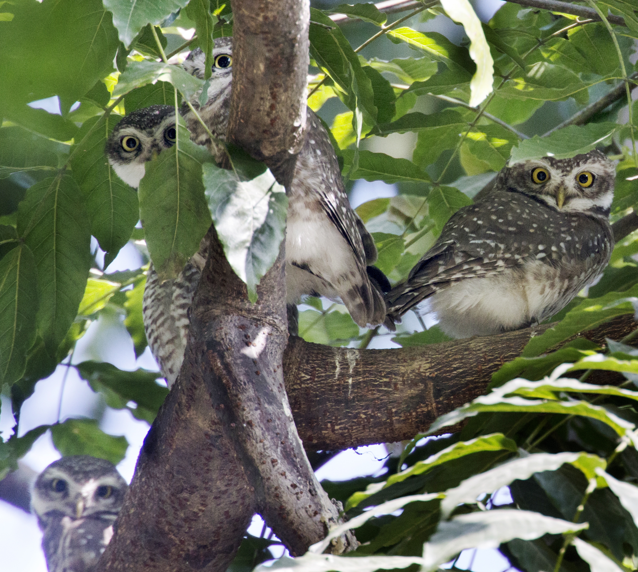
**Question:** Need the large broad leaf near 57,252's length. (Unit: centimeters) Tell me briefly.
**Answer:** 11.0 cm, roughly.

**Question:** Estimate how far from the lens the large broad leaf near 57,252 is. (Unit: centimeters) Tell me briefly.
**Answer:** Somewhere near 67.6 cm.

